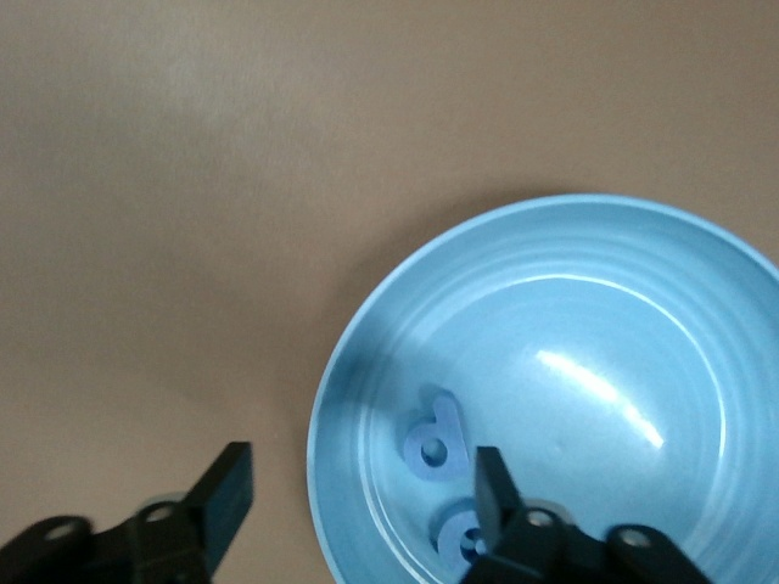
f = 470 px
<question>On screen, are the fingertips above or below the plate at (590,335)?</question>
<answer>Below</answer>
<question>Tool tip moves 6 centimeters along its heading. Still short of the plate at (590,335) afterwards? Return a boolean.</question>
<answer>False</answer>
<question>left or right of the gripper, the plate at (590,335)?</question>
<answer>Right</answer>
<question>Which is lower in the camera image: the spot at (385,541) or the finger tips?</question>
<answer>The spot at (385,541)</answer>
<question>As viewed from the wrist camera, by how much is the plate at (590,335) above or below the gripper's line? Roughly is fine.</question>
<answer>4 centimeters up</answer>
